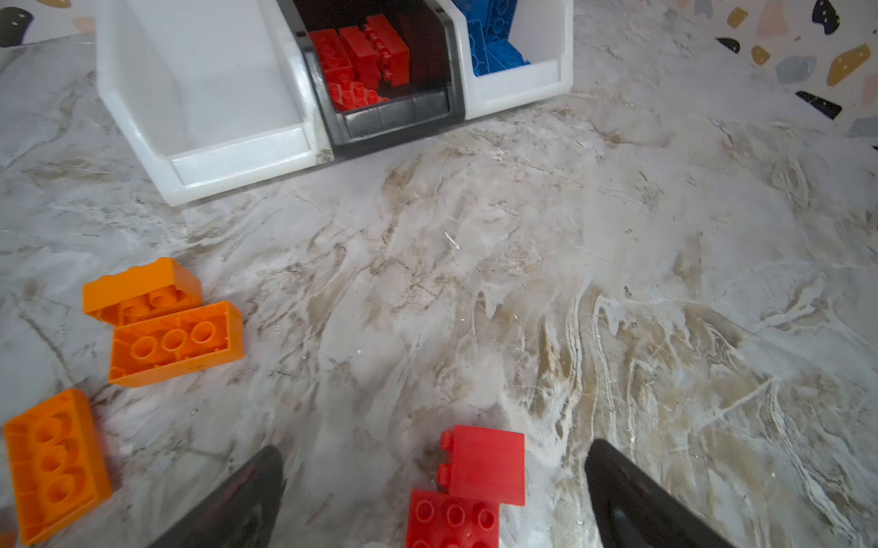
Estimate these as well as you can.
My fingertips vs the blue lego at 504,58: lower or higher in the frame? Lower.
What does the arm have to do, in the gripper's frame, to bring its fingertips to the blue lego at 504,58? 80 mm to the right, then 146 mm up, then 329 mm forward.
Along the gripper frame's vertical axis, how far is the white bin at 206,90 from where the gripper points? 116 mm up.
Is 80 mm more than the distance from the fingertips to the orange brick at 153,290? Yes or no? No.
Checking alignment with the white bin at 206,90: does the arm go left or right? Left.
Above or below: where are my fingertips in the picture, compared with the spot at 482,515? Above.
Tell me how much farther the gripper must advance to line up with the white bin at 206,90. Approx. 292 mm.
